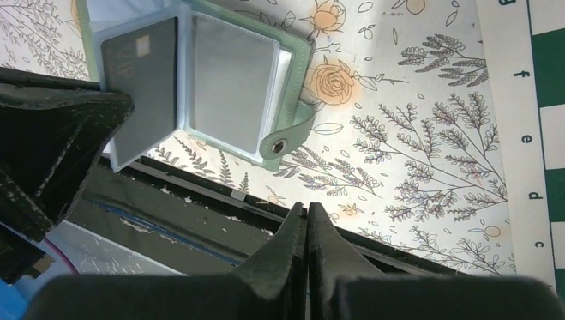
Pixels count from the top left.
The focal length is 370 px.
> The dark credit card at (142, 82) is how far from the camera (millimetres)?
221 mm
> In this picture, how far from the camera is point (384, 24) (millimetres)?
191 mm
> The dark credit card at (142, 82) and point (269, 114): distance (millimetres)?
77 mm
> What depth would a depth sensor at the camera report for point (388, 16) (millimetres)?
188 mm
